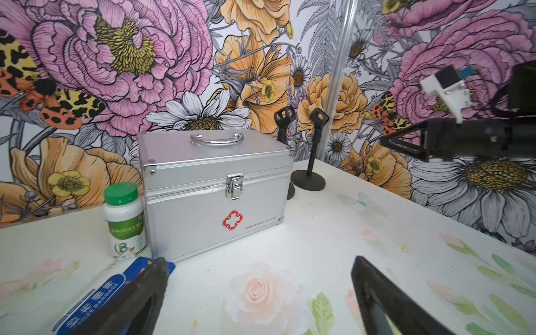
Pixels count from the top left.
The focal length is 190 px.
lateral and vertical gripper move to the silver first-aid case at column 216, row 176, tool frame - 68 millimeters left, 56 millimeters down
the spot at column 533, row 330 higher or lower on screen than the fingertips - lower
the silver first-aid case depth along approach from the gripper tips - 180 millimeters
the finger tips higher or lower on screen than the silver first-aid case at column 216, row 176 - lower
